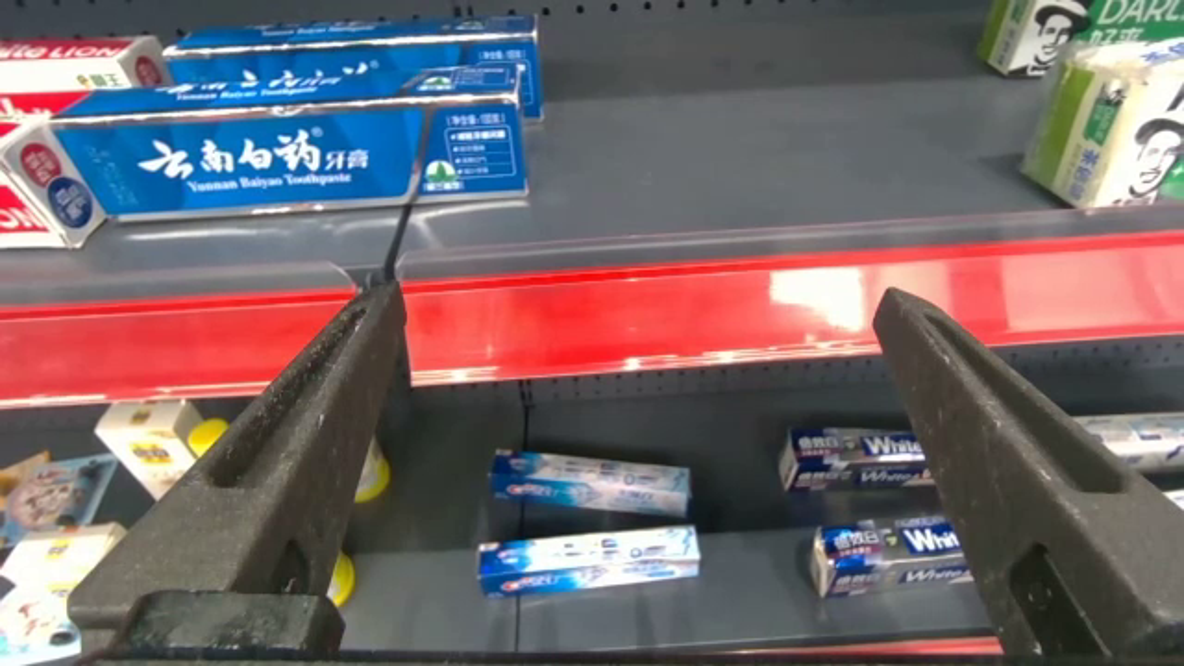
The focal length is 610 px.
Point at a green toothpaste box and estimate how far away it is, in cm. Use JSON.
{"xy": [1107, 141], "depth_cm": 21.9}
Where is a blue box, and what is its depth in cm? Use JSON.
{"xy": [335, 141], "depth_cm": 24.3}
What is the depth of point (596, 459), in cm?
62.5
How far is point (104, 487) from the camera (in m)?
0.66
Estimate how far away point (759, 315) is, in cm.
23.4
